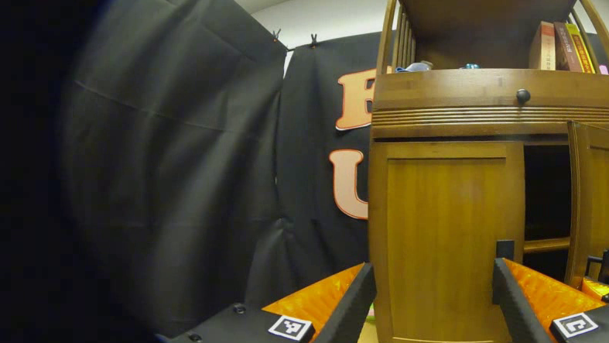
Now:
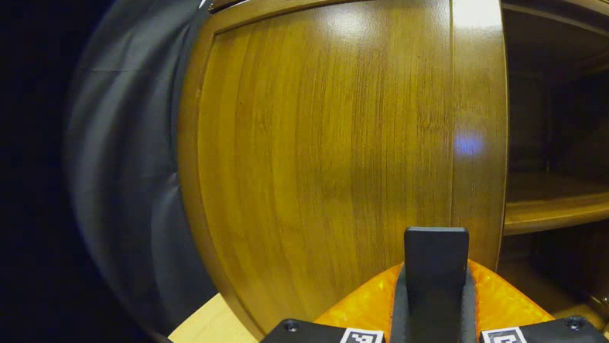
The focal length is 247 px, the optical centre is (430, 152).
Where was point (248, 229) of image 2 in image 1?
[413, 256]
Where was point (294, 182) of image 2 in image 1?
[445, 234]
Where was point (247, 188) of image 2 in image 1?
[417, 237]
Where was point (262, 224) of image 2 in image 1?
[423, 253]
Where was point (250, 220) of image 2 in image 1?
[416, 252]
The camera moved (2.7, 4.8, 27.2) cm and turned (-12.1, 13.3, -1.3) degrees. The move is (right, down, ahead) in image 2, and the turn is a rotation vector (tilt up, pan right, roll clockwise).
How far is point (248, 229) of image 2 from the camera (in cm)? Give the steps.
Same point in image 1: (413, 256)
Lens distortion: too large to triangulate
Depth by eye ≈ 16.8 cm
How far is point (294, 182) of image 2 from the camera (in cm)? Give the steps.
Same point in image 1: (445, 234)
Lens distortion: too large to triangulate
Depth by eye ≈ 16.5 cm
